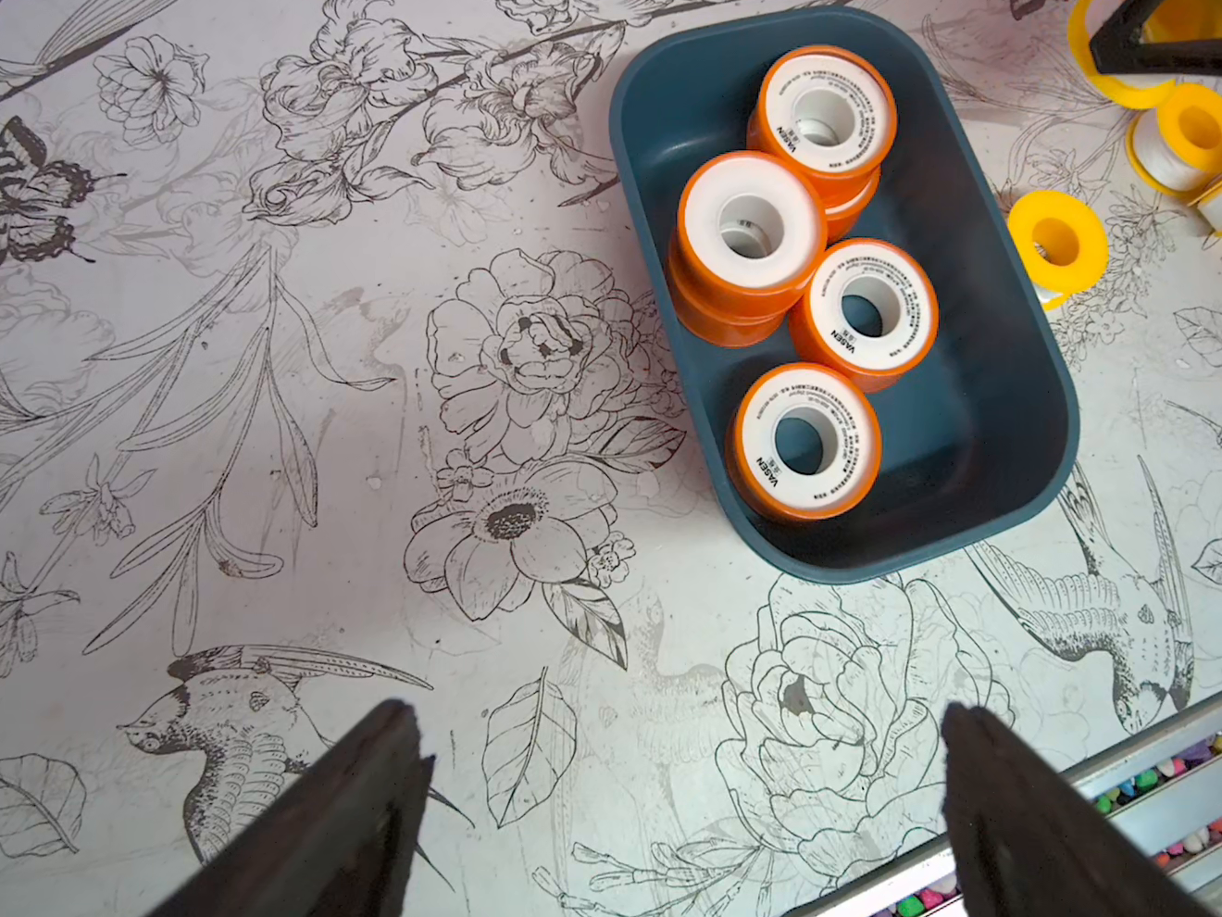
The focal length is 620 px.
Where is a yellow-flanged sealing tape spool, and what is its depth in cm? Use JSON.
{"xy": [1059, 232], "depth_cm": 34.6}
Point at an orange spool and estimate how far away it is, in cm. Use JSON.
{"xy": [824, 109], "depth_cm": 32.3}
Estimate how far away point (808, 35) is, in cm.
31.5
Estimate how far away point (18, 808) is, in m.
0.250
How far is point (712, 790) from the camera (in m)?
0.275
